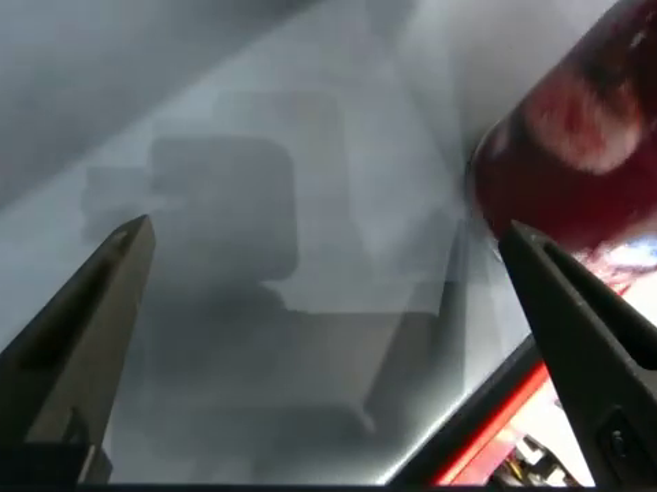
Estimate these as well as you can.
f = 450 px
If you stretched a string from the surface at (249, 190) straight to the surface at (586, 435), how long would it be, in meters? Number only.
0.108
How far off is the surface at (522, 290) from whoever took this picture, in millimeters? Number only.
120
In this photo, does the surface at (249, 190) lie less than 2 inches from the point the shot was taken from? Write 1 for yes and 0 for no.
0
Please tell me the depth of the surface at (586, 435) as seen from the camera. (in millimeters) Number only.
93
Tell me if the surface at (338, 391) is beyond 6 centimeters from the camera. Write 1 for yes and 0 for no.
1
